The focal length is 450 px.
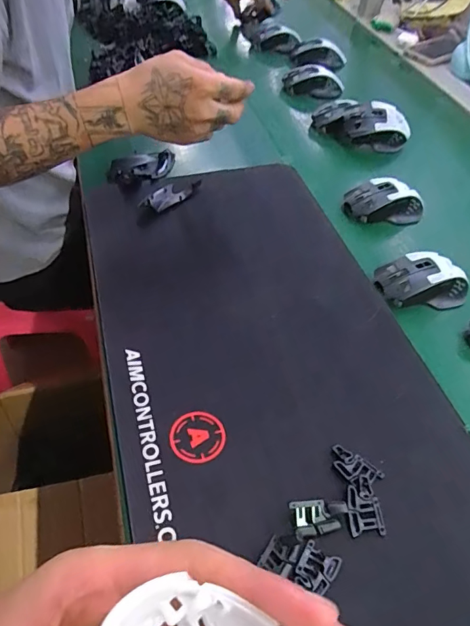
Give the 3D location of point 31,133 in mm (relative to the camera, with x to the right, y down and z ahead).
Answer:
(-209, -184, 472)

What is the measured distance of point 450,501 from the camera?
0.367 metres

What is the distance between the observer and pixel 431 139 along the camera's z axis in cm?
106.3

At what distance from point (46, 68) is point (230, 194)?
275 mm

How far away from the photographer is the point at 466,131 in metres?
1.004

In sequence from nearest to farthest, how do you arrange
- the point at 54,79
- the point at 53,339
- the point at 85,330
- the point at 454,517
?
the point at 454,517 → the point at 54,79 → the point at 85,330 → the point at 53,339

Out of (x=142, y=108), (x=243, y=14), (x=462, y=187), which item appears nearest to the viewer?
(x=142, y=108)

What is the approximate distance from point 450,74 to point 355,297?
80.7cm

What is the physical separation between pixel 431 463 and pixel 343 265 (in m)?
0.246

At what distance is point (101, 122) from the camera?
1.627 ft

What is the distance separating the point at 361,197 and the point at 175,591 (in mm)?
585

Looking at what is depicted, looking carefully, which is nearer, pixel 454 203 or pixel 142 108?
pixel 142 108

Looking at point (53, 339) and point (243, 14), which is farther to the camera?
point (53, 339)

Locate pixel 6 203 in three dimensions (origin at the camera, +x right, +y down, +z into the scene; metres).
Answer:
(-0.319, -0.152, 0.634)

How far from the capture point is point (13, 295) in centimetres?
74.7

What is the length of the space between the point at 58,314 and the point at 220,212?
1.390 feet

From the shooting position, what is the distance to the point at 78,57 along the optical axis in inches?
38.16

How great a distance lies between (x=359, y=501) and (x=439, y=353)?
8.15 inches

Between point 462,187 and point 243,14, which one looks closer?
point 462,187

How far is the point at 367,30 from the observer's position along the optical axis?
3.993 feet

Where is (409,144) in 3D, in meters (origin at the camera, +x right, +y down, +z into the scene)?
(0.404, -0.389, 1.095)

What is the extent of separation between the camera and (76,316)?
0.848 metres

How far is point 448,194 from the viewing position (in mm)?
1045
